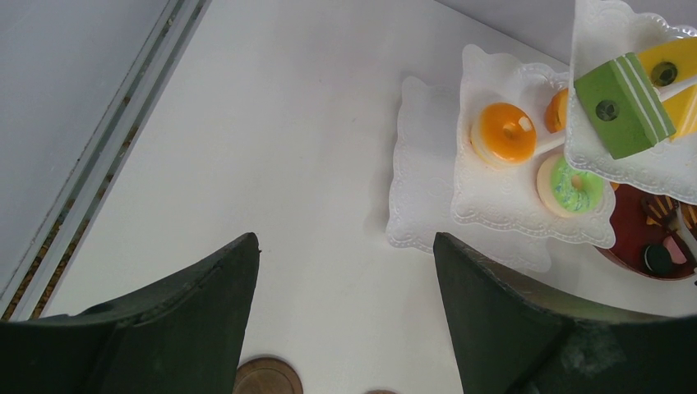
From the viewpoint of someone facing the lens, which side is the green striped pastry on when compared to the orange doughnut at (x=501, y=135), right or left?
left
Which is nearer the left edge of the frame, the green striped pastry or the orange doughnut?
the orange doughnut
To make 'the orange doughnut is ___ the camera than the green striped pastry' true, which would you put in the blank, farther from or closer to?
farther from
